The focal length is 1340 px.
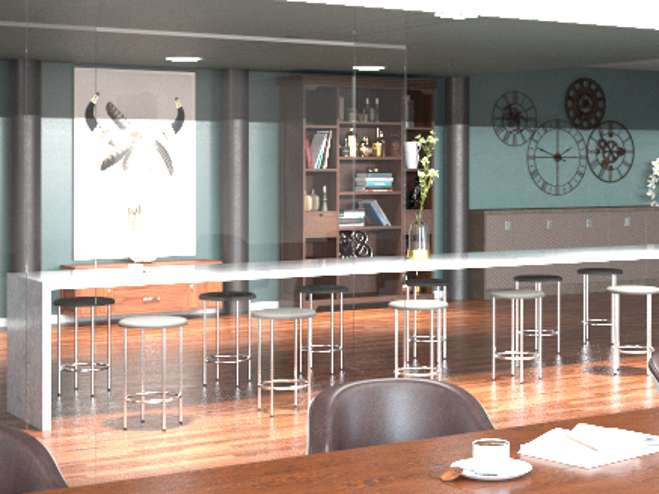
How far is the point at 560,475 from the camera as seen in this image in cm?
238

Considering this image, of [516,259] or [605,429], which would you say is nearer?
[605,429]

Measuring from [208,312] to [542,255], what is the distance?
349cm

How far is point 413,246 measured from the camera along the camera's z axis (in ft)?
25.5

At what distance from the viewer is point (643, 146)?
13558 mm

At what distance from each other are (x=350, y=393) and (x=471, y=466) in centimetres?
65

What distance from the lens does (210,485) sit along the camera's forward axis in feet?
7.74

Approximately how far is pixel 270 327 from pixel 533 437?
251cm

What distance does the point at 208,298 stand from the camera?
501cm

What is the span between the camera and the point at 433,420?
10.1ft

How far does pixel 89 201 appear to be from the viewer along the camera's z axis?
4778mm

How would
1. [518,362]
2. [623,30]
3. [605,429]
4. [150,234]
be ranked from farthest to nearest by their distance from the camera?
1. [518,362]
2. [623,30]
3. [150,234]
4. [605,429]

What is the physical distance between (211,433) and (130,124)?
1.17 m

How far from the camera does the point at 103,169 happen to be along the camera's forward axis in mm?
4795

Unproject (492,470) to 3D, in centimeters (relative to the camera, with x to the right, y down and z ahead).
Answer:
(29, 39, 236)

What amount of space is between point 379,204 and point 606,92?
848 centimetres

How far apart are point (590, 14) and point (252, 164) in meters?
1.75

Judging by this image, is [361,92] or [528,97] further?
[528,97]

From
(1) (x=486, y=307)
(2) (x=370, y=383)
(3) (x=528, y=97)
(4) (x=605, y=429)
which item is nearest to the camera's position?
(4) (x=605, y=429)

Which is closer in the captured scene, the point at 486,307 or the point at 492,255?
the point at 492,255

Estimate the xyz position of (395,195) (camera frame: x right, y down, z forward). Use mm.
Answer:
(267, -209, 5376)

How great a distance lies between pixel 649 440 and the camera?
8.59 ft

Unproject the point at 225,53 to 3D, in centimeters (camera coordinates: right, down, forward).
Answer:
(-38, -72, 499)
